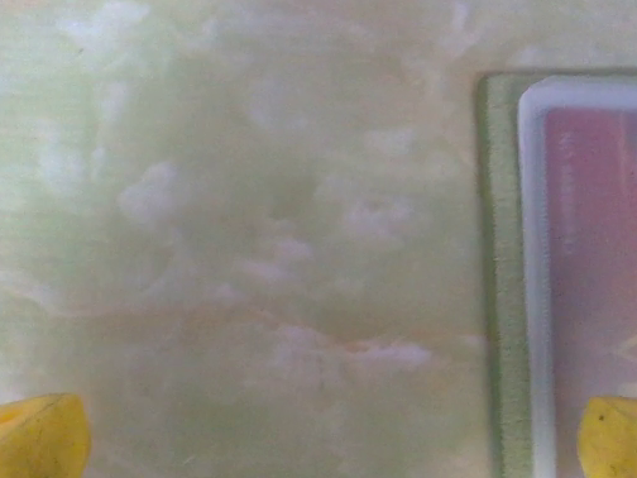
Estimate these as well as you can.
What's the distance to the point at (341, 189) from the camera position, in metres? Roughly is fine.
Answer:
About 0.11 metres from the camera.
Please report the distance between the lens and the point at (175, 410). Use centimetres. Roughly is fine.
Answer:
I'd estimate 11 centimetres.
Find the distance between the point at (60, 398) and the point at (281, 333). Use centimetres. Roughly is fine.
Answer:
Close to 4 centimetres.
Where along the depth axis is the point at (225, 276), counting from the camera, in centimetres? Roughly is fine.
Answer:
I'd estimate 11 centimetres.
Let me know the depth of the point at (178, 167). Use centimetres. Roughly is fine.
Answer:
It's roughly 11 centimetres from the lens.
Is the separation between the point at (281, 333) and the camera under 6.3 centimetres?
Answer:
No.
